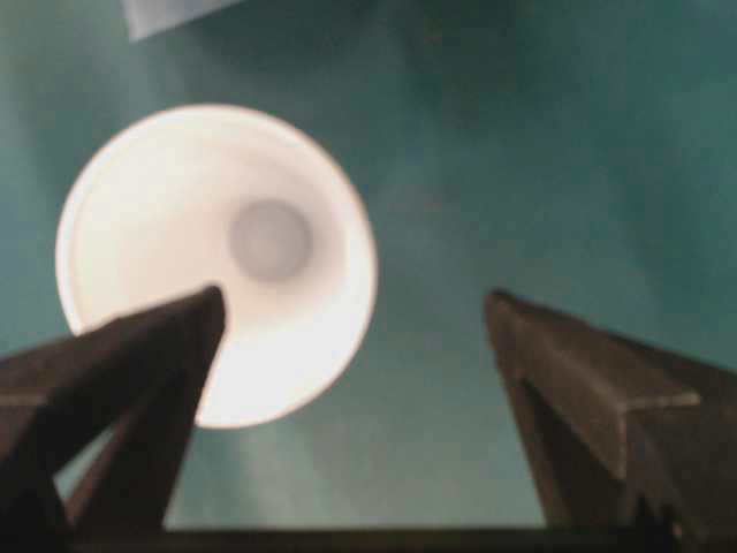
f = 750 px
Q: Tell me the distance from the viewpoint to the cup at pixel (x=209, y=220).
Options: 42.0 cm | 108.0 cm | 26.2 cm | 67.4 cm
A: 26.2 cm
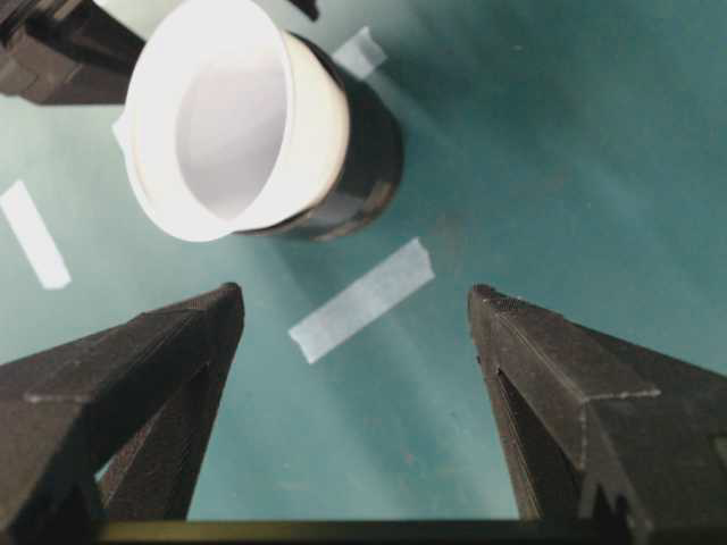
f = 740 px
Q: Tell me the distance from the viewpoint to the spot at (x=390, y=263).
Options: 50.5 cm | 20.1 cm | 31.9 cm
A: 31.9 cm
